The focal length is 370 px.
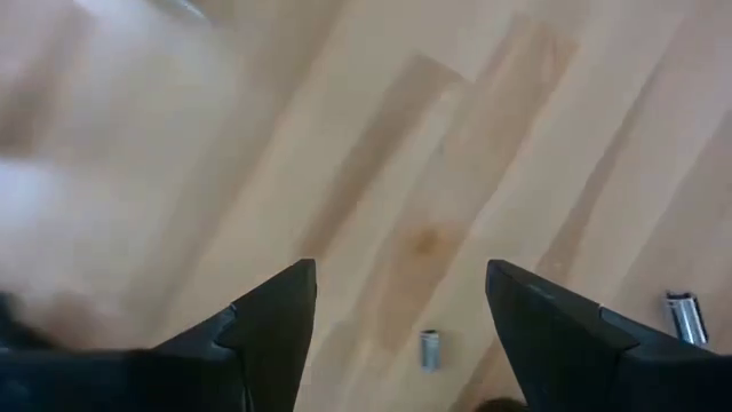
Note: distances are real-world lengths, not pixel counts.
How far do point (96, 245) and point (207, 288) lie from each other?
83mm

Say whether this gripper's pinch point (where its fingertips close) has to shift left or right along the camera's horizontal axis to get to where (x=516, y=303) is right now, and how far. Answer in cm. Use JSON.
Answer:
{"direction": "right", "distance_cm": 2.5}

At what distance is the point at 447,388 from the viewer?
226mm

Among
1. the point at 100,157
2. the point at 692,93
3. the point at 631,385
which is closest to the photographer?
the point at 631,385

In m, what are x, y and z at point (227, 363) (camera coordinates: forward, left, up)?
(0.054, 0.021, -0.022)

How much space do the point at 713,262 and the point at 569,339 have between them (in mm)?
216

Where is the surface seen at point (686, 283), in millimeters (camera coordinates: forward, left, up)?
(214, -185, -43)

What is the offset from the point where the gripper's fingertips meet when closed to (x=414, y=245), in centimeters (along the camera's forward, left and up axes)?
(11.8, -1.8, -0.3)

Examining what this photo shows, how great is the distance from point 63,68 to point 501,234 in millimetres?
307

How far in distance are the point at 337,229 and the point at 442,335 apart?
0.091m

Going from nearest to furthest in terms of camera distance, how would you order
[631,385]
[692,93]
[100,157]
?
1. [631,385]
2. [692,93]
3. [100,157]

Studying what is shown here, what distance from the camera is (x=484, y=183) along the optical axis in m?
0.224

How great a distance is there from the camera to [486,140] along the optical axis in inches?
8.80

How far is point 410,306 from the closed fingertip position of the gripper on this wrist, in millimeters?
126

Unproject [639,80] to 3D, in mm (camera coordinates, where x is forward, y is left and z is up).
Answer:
(216, -159, 76)

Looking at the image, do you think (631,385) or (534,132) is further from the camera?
(534,132)

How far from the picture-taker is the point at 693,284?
21.3 cm

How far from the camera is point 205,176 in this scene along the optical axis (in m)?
0.239

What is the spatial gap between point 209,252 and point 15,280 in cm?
14.1

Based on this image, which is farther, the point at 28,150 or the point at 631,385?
the point at 28,150

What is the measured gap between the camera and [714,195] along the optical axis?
212mm

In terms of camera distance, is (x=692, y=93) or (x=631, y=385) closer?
(x=631, y=385)

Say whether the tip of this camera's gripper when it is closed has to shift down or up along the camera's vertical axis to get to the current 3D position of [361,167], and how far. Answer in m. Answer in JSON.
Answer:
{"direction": "up", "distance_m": 0.045}

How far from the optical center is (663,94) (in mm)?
214

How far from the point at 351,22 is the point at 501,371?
0.766 ft

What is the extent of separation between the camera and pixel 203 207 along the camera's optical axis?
0.785 ft

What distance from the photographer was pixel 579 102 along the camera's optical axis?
21.9cm
